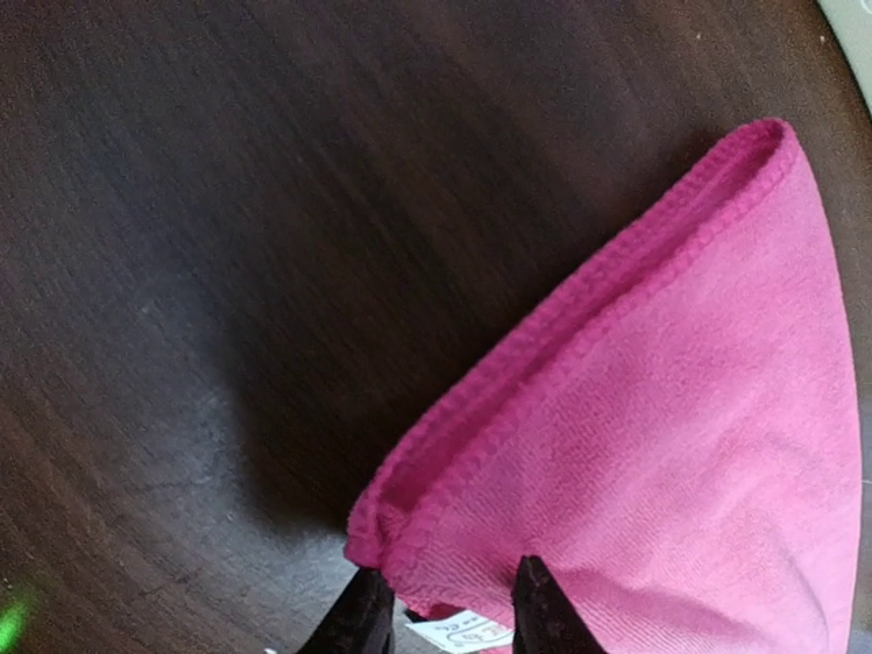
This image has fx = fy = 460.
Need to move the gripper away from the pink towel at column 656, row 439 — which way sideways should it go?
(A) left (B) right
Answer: A
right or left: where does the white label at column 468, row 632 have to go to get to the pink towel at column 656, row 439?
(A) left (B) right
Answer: B
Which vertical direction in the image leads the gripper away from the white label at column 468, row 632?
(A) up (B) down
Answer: A
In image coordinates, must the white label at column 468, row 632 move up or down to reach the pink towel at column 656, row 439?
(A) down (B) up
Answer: B
